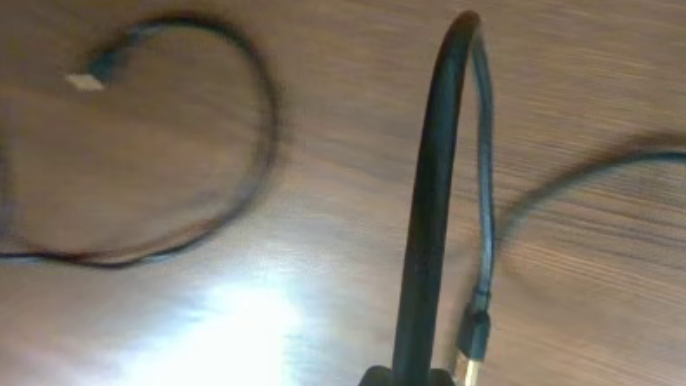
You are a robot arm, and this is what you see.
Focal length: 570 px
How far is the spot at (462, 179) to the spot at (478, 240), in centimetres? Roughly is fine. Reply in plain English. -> The distance separating the spot at (462, 179) and the spot at (478, 240) is roughly 4 cm.
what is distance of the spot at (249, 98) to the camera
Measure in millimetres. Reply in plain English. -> From where the picture was taken, the spot at (249, 98) is about 361 mm away.
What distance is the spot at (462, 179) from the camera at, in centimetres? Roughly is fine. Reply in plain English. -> The range from the camera to the spot at (462, 179) is 31 cm.
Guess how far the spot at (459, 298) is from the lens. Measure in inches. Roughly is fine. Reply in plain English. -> The distance from the camera to the spot at (459, 298) is 13 in.
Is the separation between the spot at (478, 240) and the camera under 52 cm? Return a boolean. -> true
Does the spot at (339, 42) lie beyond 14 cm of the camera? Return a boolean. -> true
